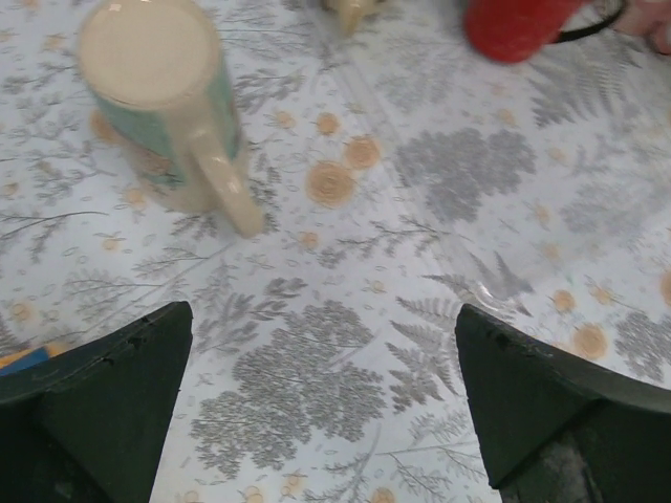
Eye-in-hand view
How far to the left or right of where the gripper is pointing is the shell-painted mug at (150, 49)?
Left 9.1 centimeters
How far to the left or right of where the gripper is pointing is the red mug at (512, 26)?
Right 15.8 centimeters
Tell me the along-axis distance from the gripper's tips to the shell-painted mug at (150, 49).
15.2 centimeters
